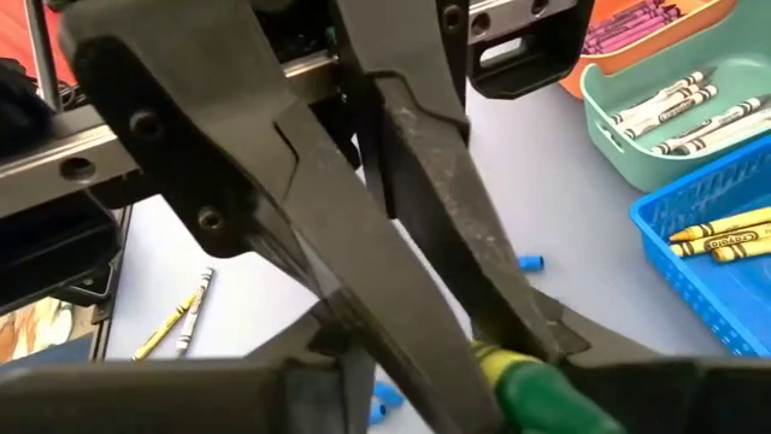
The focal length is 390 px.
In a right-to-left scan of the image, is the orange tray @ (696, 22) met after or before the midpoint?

before

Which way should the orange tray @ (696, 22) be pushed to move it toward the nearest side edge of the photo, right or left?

right

